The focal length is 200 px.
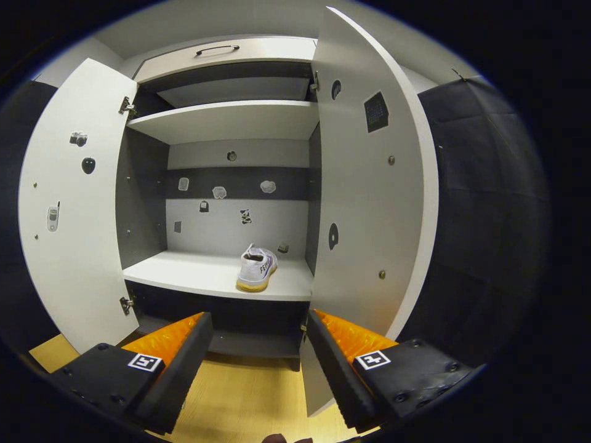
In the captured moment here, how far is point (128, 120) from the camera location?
29.8 centimetres

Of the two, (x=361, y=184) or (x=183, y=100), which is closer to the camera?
(x=361, y=184)

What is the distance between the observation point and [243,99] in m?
0.543

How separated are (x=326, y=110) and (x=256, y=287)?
40.0 cm

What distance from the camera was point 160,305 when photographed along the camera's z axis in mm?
480

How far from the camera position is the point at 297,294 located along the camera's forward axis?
378 millimetres

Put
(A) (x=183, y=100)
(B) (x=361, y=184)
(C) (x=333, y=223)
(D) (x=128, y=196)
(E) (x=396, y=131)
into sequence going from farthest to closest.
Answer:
1. (A) (x=183, y=100)
2. (D) (x=128, y=196)
3. (C) (x=333, y=223)
4. (B) (x=361, y=184)
5. (E) (x=396, y=131)

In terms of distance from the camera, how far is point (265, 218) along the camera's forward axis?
63.7 centimetres

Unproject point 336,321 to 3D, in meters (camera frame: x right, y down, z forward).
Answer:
(0.033, 0.080, 0.123)

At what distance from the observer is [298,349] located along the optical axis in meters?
0.393

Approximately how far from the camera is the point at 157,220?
0.536 meters

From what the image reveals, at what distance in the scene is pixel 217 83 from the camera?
1.330 ft

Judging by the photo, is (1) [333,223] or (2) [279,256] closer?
(1) [333,223]

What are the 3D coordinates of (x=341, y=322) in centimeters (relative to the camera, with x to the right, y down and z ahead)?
(3.6, 8.0, 12.0)

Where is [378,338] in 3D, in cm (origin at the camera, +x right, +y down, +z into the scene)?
(5.4, 7.7, 9.1)

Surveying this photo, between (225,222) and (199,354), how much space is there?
573 millimetres

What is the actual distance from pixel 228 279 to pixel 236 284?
0.115 feet

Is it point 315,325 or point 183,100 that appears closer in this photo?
point 315,325

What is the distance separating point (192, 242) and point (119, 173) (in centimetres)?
37.8

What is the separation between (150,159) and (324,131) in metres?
0.509

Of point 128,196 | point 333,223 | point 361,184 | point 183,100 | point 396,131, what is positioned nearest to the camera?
point 396,131

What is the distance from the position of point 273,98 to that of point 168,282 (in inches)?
27.52

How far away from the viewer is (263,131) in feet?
1.711
